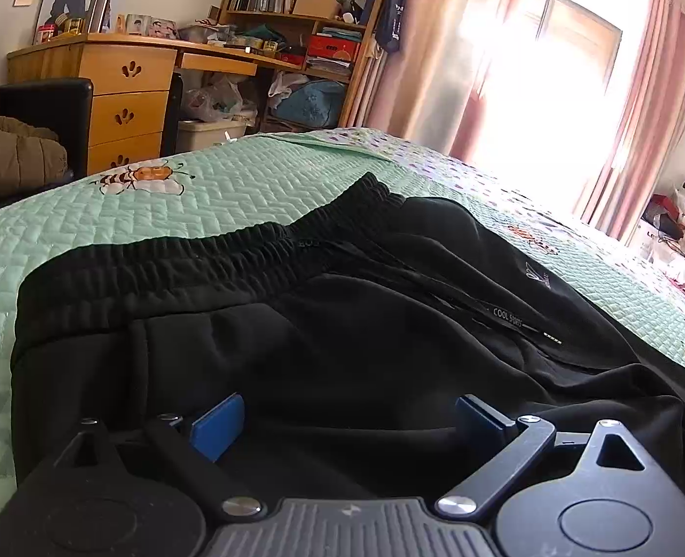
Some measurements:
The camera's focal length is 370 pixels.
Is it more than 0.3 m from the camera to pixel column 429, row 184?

yes

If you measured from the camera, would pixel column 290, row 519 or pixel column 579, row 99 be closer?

pixel column 290, row 519

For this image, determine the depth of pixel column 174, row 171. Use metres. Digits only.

0.37

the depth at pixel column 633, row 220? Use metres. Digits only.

1.84

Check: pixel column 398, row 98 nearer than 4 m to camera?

yes

